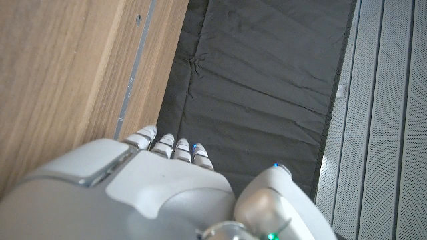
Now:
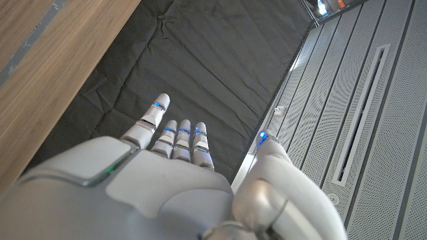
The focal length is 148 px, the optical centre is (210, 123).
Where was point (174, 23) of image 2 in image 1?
[206, 59]
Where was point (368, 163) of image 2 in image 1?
out of view
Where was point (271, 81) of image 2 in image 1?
[326, 69]
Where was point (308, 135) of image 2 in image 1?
[395, 110]
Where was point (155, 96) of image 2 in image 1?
[208, 137]
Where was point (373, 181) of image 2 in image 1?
out of view
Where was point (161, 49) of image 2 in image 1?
[200, 89]
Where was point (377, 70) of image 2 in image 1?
out of view
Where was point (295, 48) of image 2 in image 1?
[346, 16]
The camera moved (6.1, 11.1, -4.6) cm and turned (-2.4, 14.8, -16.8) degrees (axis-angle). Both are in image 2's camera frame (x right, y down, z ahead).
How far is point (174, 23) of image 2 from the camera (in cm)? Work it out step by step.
In image 1: (206, 59)
Lens distortion: small, but non-square pixels can throw off triangulation
Depth by eye ≈ 65.8 cm
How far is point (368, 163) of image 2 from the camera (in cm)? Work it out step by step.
In image 1: out of view, so can't triangulate
Depth by eye ≈ 103.1 cm
